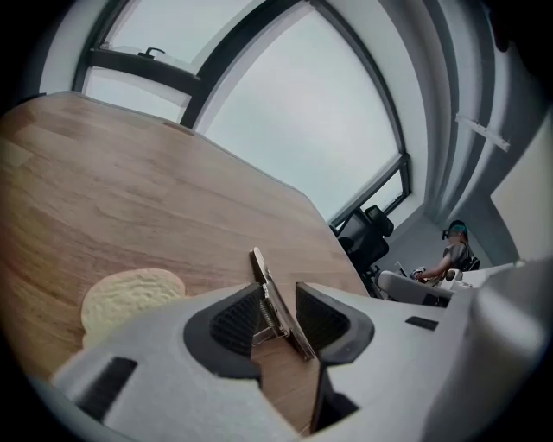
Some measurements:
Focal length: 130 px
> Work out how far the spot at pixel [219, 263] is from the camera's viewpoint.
15.1 cm
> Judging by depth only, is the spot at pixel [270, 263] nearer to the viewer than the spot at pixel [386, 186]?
yes
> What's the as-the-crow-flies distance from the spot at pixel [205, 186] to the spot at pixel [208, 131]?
67.6 cm
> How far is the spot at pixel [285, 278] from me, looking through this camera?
20.6 cm
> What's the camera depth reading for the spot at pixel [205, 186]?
23.2 cm
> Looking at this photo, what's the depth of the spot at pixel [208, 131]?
64.1 cm
